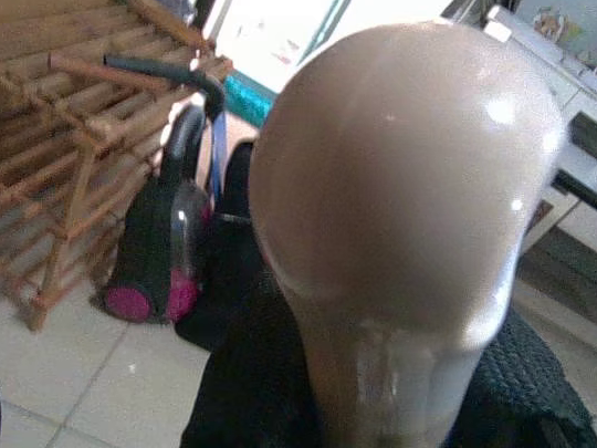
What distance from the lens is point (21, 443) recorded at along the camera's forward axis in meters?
0.727

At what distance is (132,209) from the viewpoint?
2.777ft

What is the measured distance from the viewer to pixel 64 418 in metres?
0.775

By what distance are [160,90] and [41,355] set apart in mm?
512

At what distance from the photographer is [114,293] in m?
0.894

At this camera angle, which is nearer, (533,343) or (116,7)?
(533,343)

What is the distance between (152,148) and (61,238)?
0.253 metres

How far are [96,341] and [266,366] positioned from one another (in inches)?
36.71

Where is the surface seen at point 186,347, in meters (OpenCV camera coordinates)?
(-0.234, 0.260, 0.971)

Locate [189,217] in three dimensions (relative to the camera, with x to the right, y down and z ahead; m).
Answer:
(-0.204, -0.013, 0.869)

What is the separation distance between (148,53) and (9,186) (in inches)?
13.72

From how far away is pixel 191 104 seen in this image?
87.6 centimetres

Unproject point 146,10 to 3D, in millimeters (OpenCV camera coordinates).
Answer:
(-317, -446, 957)

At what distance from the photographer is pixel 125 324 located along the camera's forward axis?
3.093 feet

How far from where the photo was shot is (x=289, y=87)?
5.8 cm

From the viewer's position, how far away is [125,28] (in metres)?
0.899

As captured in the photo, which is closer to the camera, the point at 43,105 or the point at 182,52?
the point at 43,105

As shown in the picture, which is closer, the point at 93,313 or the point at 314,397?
the point at 314,397

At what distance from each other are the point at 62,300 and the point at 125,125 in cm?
41.8

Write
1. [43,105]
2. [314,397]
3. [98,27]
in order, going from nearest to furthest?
[314,397], [43,105], [98,27]

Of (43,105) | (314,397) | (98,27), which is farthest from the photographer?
(98,27)

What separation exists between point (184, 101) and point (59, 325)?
0.491 metres

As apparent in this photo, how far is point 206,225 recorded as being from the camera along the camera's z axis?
2.894 ft
